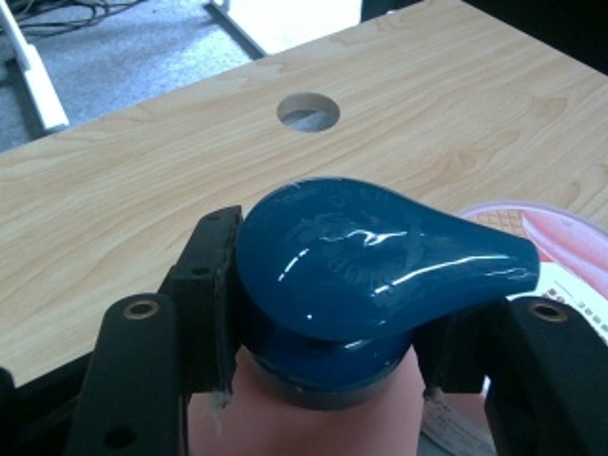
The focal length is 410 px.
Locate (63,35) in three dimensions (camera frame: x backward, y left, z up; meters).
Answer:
(-1.506, 0.912, 0.733)

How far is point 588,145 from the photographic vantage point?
12.61 inches

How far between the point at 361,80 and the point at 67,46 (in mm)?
1535

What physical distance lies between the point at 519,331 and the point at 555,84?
37.4 cm

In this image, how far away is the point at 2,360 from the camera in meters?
0.20

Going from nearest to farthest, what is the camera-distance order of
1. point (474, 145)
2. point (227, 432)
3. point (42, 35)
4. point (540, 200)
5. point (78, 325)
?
point (227, 432) → point (78, 325) → point (540, 200) → point (474, 145) → point (42, 35)

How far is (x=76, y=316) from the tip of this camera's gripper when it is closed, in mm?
167

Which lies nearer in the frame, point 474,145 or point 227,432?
point 227,432

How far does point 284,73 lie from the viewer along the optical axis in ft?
1.18

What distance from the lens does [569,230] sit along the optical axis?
6.91 inches

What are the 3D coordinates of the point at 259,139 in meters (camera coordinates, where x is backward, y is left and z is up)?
(-0.307, 0.034, 0.066)

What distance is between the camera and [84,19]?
158.3cm

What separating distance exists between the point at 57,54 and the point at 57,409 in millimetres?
1737

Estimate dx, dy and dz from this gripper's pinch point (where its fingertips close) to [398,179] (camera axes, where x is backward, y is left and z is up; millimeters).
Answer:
(-175, -61, 41)

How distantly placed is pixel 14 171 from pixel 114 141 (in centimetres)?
7.1

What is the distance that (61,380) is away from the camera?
0.07 meters

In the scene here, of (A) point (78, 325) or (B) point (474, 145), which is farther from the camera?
(B) point (474, 145)

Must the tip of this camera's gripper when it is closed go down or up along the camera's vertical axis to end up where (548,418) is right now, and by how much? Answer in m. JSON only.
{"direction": "down", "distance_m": 0.018}

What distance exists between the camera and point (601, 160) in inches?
12.23

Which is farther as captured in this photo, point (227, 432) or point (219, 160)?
point (219, 160)

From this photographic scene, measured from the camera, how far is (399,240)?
7.6 cm

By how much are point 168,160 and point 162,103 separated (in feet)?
0.22

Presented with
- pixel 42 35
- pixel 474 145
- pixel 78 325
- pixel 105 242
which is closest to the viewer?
pixel 78 325

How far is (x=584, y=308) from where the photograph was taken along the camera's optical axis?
0.506 feet

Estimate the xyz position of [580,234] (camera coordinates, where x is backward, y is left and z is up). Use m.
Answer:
(-0.175, -0.113, -0.003)

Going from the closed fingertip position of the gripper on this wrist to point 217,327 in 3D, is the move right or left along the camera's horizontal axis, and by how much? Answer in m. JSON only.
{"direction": "left", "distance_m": 0.019}

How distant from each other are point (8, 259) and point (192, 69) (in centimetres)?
132.7
